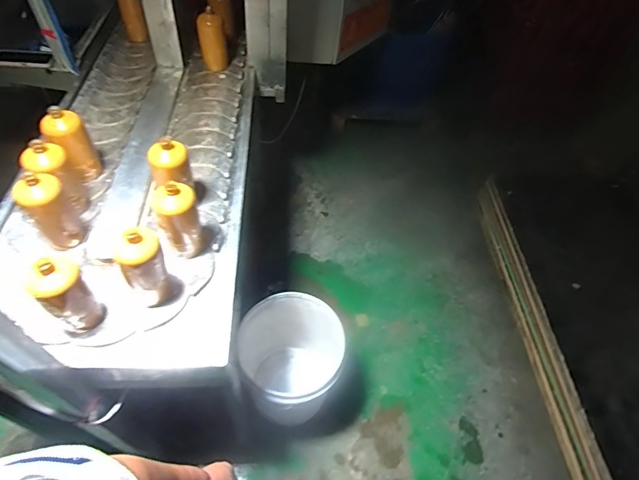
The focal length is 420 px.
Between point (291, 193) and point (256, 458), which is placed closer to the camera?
point (256, 458)

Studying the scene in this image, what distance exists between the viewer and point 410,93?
87.22 inches

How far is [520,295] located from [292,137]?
1379 millimetres

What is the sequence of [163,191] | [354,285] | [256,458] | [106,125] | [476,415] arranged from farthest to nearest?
[354,285] > [476,415] > [256,458] > [106,125] > [163,191]

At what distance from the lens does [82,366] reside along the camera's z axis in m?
0.770

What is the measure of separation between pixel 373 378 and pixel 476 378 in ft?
1.262

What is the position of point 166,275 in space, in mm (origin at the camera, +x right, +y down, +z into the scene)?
(-309, 72, 852)

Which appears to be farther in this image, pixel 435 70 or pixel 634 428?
pixel 435 70

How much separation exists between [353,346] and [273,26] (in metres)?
1.110

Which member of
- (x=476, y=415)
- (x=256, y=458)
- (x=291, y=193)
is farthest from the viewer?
(x=291, y=193)

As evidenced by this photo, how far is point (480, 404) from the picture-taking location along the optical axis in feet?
4.822

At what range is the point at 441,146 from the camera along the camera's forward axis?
2249 mm

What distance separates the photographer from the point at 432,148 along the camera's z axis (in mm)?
2266

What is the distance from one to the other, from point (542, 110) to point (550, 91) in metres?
0.097

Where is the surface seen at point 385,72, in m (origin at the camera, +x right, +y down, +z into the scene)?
(0.345, -0.880, 2.178)

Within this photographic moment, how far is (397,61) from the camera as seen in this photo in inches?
84.55

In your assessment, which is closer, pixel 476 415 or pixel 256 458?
pixel 256 458

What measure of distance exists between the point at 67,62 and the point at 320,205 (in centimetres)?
112.0

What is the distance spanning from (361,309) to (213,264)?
867 mm

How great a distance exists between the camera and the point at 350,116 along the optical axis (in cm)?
228.9

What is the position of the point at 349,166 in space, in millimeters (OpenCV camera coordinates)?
(165, -403, 2275)

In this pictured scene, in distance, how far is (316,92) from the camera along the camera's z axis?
2191 mm

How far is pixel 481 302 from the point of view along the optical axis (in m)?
1.714
